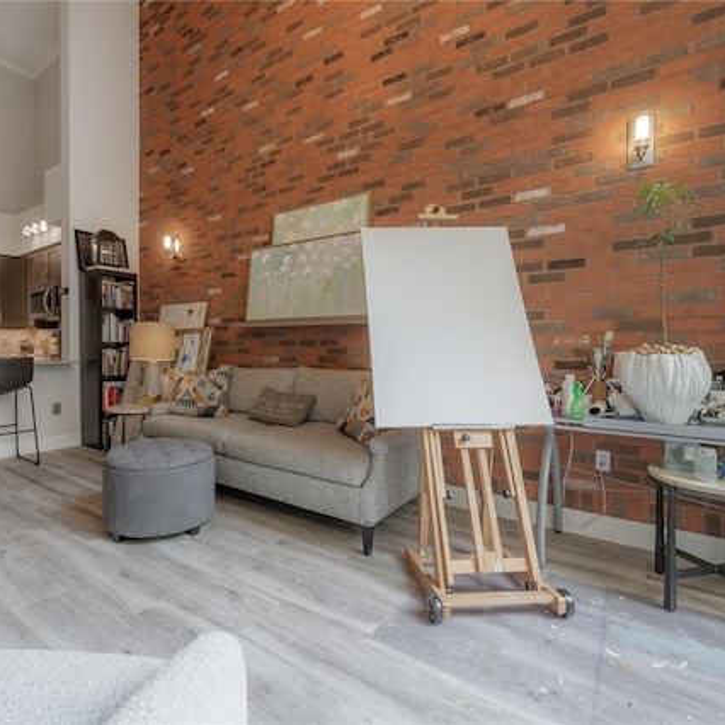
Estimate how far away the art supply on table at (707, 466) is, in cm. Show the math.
Edge pixels: (705, 446), (705, 481)
Actual span ≈ 14.4 cm
Apparent span = 481 − 446 = 35 px
Focal length ≈ 440 px
Distance = focal length × actual span / apparent span = 440 × 14.4 / 35 = 181.0 cm
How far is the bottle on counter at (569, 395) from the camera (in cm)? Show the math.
Edge pixels: (568, 373), (567, 416)
Actual span ≈ 19.9 cm
Apparent span = √((568 − 567)² + (416 − 373)²) = 43 px
Distance = focal length × actual span / apparent span = 440 × 19.9 / 43 = 203.6 cm
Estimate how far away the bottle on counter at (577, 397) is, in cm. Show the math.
Edge pixels: (578, 380), (578, 419)
Actual span ≈ 17.9 cm
Apparent span = 419 − 380 = 39 px
Distance = focal length × actual span / apparent span = 440 × 17.9 / 39 = 201.9 cm
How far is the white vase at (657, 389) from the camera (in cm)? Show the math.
Edge pixels: (615, 374), (712, 374)
Actual span ≈ 38.9 cm
Apparent span = 712 − 615 = 97 px
Distance = focal length × actual span / apparent span = 440 × 38.9 / 97 = 176.5 cm
